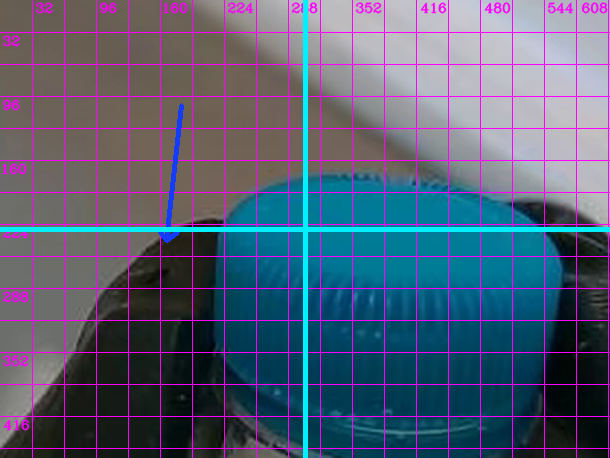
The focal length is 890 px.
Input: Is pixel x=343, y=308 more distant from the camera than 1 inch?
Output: Yes
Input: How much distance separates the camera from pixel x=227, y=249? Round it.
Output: The range from the camera to pixel x=227, y=249 is 3 inches.
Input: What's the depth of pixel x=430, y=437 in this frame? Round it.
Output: The distance from the camera to pixel x=430, y=437 is 3 inches.
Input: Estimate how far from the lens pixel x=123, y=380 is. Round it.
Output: The distance between the lens and pixel x=123, y=380 is 3 inches.
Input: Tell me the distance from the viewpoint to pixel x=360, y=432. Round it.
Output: As far as I can tell, pixel x=360, y=432 is 3 inches from the camera.
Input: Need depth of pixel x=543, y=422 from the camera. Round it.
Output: The z-distance from the camera to pixel x=543, y=422 is 3 inches.
